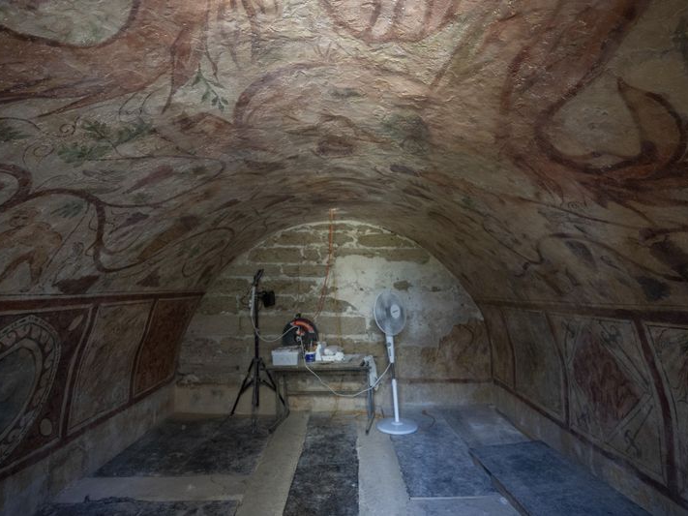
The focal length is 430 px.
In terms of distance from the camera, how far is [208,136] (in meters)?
2.82

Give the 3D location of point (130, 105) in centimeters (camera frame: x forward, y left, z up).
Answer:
(223, 111, 80)

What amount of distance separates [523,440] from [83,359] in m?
5.15

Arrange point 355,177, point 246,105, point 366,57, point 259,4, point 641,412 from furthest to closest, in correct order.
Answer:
point 355,177
point 641,412
point 246,105
point 366,57
point 259,4

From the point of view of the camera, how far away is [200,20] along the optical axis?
182cm

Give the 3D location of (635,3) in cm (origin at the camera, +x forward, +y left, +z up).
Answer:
(145, -99, 86)

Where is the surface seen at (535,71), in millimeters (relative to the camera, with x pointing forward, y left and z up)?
(1918, -858, 836)

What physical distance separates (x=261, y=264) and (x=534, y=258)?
4.43 m

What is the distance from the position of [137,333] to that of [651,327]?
5.23 meters

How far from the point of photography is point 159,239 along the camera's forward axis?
13.8 feet

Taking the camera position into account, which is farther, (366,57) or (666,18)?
(366,57)

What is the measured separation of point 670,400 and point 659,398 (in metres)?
0.11

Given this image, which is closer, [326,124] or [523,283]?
[326,124]

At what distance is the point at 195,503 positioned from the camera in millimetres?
4045

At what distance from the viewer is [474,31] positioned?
1.83 meters

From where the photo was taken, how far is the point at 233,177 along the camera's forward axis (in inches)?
148

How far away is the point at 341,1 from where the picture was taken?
175 centimetres

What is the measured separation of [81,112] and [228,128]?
0.87m

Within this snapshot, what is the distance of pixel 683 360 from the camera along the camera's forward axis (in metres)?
2.88

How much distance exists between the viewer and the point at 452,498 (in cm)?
407

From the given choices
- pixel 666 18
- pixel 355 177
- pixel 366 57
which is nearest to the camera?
pixel 666 18

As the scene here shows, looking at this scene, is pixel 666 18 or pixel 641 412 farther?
pixel 641 412

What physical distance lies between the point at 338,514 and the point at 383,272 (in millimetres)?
3849
